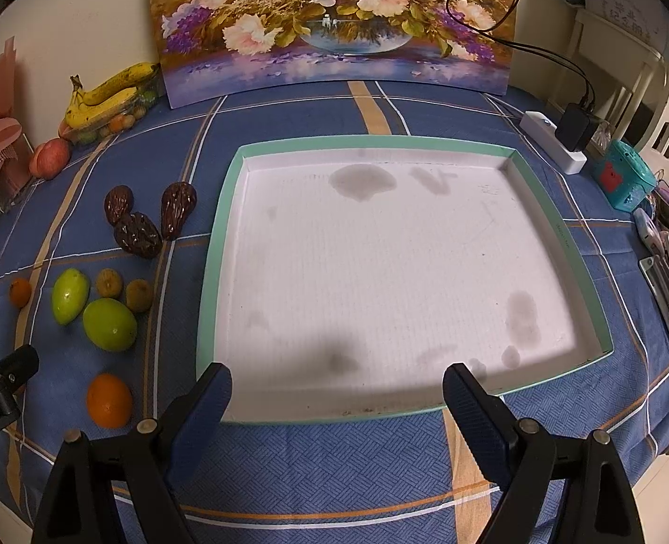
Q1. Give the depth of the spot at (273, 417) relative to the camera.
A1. 6.2 in

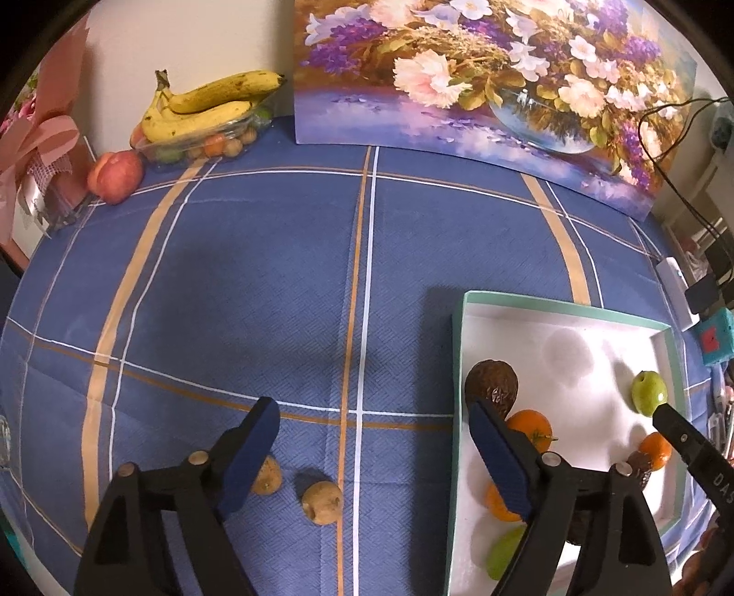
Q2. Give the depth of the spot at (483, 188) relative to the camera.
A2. 10.5 in

